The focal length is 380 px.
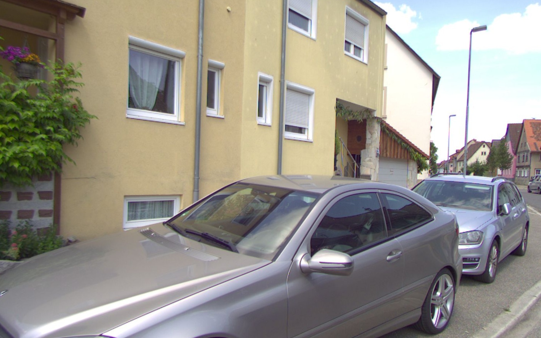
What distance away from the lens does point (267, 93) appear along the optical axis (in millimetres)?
9322

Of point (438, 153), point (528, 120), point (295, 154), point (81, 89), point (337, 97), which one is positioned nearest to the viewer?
point (81, 89)

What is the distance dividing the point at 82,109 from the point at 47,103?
1.01 metres

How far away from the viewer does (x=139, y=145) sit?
671 cm

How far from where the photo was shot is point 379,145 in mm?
13684

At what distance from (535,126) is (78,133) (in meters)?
81.1

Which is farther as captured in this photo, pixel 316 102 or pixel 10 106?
pixel 316 102

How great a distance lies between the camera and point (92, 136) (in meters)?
6.10

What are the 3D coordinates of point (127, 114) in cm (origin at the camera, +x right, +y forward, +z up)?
(-248, 655, 91)

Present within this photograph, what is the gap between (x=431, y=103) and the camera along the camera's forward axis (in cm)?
2766

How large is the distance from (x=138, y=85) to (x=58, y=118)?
1.99 metres

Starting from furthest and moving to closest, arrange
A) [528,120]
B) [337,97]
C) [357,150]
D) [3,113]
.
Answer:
[528,120]
[357,150]
[337,97]
[3,113]

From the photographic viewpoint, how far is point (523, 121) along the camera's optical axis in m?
78.9

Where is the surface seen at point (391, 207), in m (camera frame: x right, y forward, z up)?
(1.00, 3.16, -0.31)

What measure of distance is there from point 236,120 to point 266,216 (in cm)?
480

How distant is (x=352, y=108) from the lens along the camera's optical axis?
13.6 m

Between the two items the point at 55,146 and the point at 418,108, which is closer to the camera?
the point at 55,146

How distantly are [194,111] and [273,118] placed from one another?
7.84 ft

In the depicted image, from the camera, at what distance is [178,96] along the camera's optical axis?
294 inches

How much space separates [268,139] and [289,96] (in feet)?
4.73

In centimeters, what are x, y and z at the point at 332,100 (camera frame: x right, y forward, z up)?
(184, 1129, 193)

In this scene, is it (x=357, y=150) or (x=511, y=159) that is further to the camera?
(x=511, y=159)

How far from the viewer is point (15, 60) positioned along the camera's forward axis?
510cm
